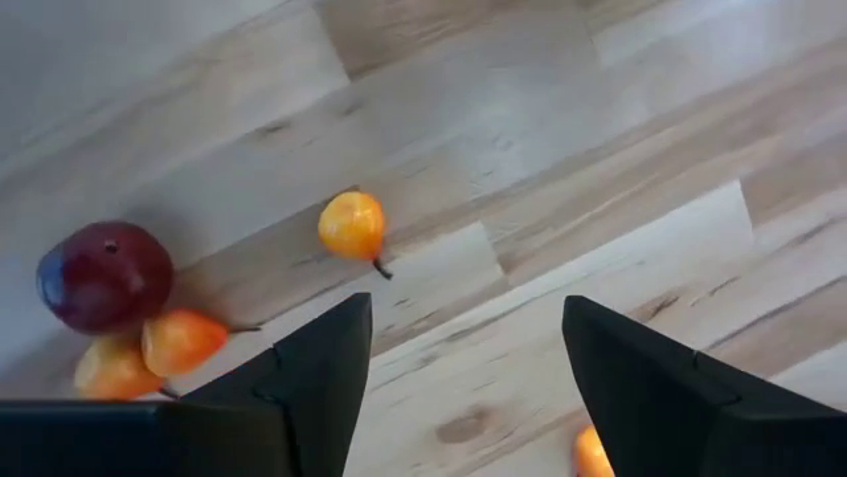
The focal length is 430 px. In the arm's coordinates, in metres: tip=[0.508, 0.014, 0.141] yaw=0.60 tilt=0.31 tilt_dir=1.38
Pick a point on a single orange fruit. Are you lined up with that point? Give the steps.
Single orange fruit: at (352, 227)
Spot straight below the gripper: (395, 250)
Gap right in the picture ≈ -0.023 m
Gap up in the picture ≈ 0.014 m
Picture right, in the arm's axes = (cos(yaw), sin(yaw)) = (cos(0.60), sin(0.60)) = (0.825, 0.565)
Picture up, in the arm's axes = (-sin(yaw), cos(yaw)) = (-0.565, 0.825)
Move = gap right * picture right + gap up * picture up = -0.023 * (0.825, 0.565) + 0.014 * (-0.565, 0.825) = (-0.027, -0.001) m
Goal = tip + move = (0.508, 0.014) + (-0.027, -0.001) = (0.481, 0.013) m
Length of the move = sqrt((-0.027)^2 + (-0.001)^2) = 0.027 m
Lined up (within 0.02 m)? 0.027 >= 0.02, so no
